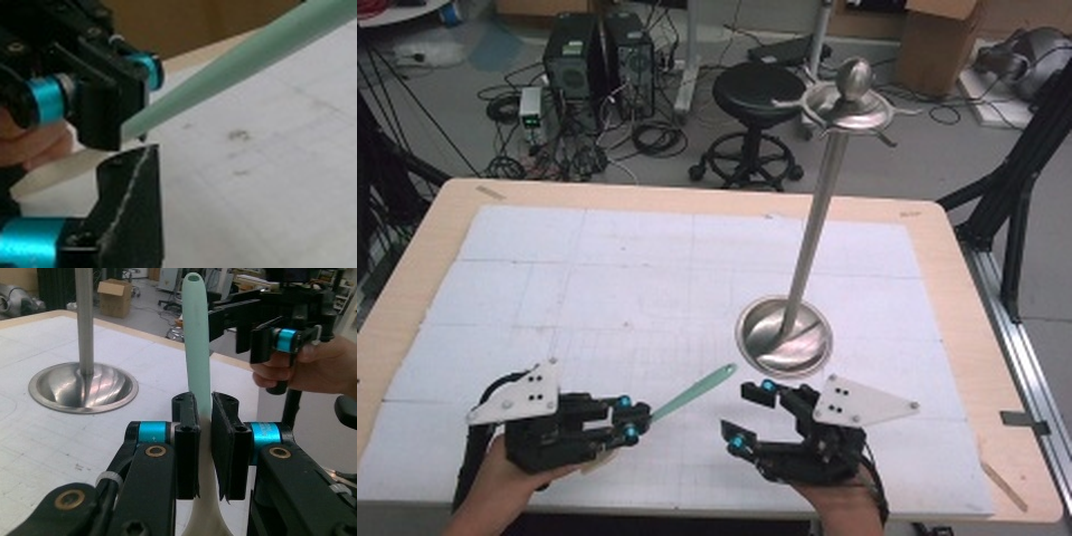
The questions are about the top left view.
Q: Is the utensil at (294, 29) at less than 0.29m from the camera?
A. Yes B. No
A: A. Yes
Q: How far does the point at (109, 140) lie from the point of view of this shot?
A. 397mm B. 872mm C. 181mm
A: C. 181mm
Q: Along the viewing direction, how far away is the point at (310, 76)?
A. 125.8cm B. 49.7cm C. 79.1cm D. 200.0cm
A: B. 49.7cm
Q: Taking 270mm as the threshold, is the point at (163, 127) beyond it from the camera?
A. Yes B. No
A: A. Yes
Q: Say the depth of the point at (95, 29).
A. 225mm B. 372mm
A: A. 225mm
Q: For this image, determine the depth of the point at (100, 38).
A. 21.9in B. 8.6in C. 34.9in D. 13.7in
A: B. 8.6in
